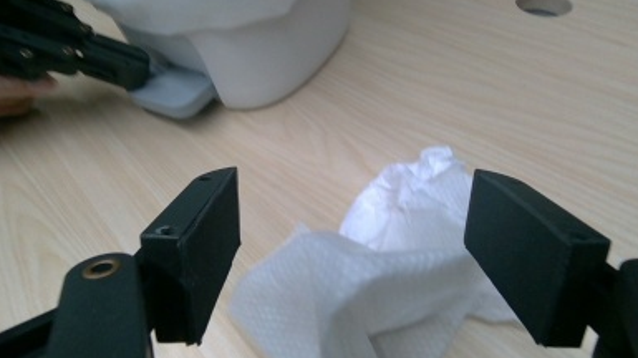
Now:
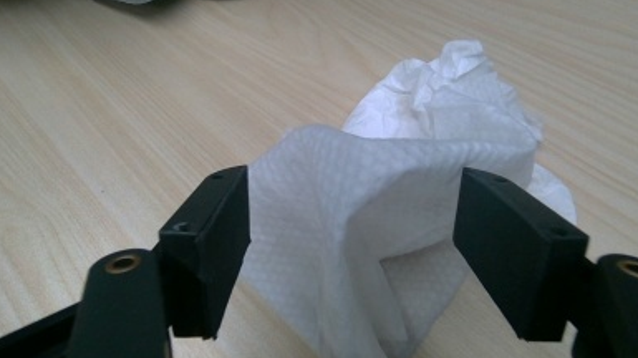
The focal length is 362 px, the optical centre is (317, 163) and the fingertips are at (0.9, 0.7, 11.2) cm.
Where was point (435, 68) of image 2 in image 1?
[414, 171]
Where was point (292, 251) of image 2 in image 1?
[300, 329]
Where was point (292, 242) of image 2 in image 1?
[300, 322]
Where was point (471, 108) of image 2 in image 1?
[437, 211]
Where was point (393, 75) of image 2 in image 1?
[383, 176]
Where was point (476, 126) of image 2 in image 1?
[441, 226]
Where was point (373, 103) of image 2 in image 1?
[368, 199]
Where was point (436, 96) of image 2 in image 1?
[413, 198]
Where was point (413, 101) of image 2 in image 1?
[398, 198]
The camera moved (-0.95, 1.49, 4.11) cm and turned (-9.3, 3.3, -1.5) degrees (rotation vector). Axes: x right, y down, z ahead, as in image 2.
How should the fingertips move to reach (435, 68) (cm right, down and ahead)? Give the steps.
Match in image 1: (414, 171)
Lens distortion: small
With the camera's turn undone = (414, 171) rotated by (9.3, -3.3, 1.5) degrees = (393, 114)
Shift in y = 114 − 68 = 46 px
Pixels from centre = 114 − 163 = -49 px
Depth = (focal length × move down − pixels from centre × move ahead) / shift = (362 × 1.49 − (-49) × 4.11) / 46 = (539.38 − (-201.39)) / 46 = 740.77 / 46 = 16.1 cm
Right of the camera = (x − centre x) × depth / focal length = (435 − 317) × 16.1 / 362 = 5.2 cm
Down from the camera = (y − centre y) × depth / focal length = (68 − 163) × 16.1 / 362 = -4.2 cm
Offset = (right, down, depth) − fingertips = (5.2, -4.2, 16.1) − (0.9, 0.7, 11.2) = (4.3, -4.9, 4.9) cm
Is that point where the fingertips would close? no
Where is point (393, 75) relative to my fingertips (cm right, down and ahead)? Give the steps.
Match in image 1: (383, 176)
Lens distortion: small
With the camera's turn undone = (383, 176) rotated by (9.3, -3.3, 1.5) degrees = (362, 119)
Shift in y = 119 − 75 = 44 px
Pixels from centre = 119 − 163 = -44 px
Depth = (focal length × move down − pixels from centre × move ahead) / shift = (362 × 1.49 − (-44) × 4.11) / 44 = (539.38 − (-180.84)) / 44 = 720.22 / 44 = 16.4 cm
Right of the camera = (x − centre x) × depth / focal length = (393 − 317) × 16.4 / 362 = 3.4 cm
Down from the camera = (y − centre y) × depth / focal length = (75 − 163) × 16.4 / 362 = -4.0 cm
Offset = (right, down, depth) − fingertips = (3.4, -4.0, 16.4) − (0.9, 0.7, 11.2) = (2.5, -4.7, 5.2) cm
Is that point where the fingertips would close? no
